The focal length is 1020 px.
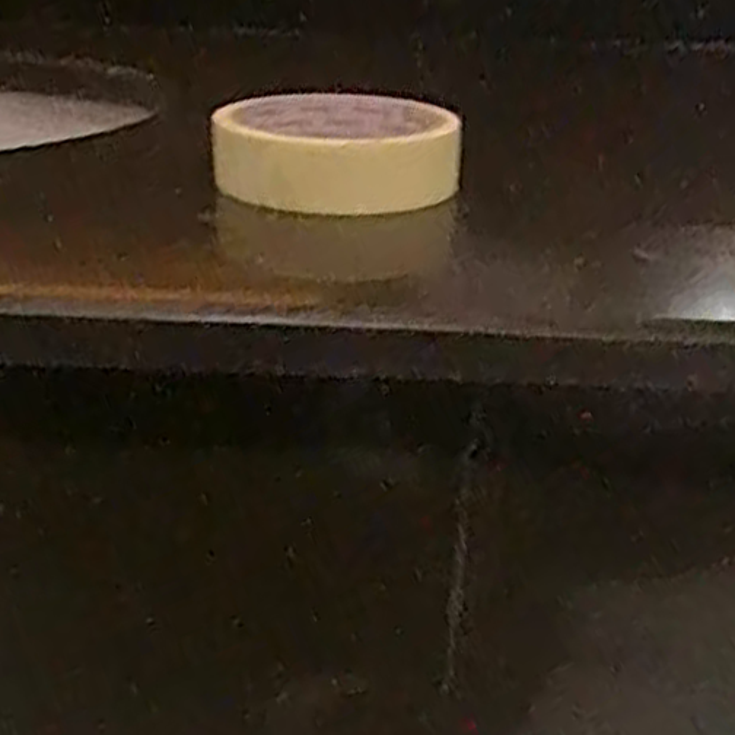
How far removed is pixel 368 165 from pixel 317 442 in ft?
0.344

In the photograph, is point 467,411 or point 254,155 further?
point 254,155

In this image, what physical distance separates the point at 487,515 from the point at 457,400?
0.166 feet

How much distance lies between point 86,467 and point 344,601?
0.097 metres

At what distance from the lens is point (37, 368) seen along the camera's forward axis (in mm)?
296

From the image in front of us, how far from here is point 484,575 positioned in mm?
337

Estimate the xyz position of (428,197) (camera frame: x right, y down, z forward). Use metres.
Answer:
(0.022, -0.061, 0.374)

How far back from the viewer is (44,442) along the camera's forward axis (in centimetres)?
31.9

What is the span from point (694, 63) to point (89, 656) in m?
0.441

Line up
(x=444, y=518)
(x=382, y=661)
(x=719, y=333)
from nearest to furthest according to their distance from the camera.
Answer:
(x=719, y=333), (x=444, y=518), (x=382, y=661)

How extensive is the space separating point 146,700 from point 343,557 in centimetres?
10.1

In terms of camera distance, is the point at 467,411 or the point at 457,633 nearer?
the point at 467,411

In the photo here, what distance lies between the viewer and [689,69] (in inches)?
22.67

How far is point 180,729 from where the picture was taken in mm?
372

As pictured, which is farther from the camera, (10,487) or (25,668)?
(25,668)

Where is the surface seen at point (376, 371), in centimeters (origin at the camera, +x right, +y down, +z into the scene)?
(0.3, 0.1, 28.5)

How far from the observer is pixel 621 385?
0.295 metres

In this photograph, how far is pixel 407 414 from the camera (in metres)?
0.296

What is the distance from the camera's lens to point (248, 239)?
0.369 m

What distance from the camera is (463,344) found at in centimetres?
28.0

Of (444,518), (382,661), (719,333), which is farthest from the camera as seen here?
(382,661)

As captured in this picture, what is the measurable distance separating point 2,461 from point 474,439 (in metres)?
0.151

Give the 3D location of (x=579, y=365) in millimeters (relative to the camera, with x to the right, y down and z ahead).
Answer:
(59, 0, 289)
